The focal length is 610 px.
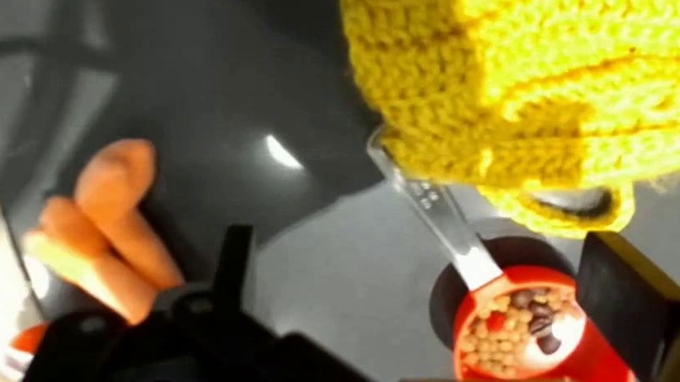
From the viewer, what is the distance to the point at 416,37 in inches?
7.22

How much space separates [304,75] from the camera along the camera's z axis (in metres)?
0.233

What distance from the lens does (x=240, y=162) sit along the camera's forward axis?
0.245m

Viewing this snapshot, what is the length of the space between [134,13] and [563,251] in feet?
0.646

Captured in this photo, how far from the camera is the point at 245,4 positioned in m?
0.223

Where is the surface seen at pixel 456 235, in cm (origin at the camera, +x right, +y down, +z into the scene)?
(4.6, 1.8, 24.2)

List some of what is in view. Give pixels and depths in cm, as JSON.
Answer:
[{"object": "yellow knitted cloth", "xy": [571, 38], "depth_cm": 19.4}]

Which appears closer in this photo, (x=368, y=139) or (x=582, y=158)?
(x=582, y=158)

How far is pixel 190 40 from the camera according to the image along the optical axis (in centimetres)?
22.7

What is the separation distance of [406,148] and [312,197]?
5.3cm

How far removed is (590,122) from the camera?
20.4 cm

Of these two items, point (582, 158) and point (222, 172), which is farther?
point (222, 172)

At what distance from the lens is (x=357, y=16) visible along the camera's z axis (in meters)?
0.184

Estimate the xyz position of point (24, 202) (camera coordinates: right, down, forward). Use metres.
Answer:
(-0.133, 0.005, 0.249)

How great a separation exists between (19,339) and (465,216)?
18.7cm

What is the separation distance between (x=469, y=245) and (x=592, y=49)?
86 mm

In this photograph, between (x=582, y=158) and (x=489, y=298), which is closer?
(x=582, y=158)

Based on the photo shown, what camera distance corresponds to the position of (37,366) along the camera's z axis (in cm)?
9.3
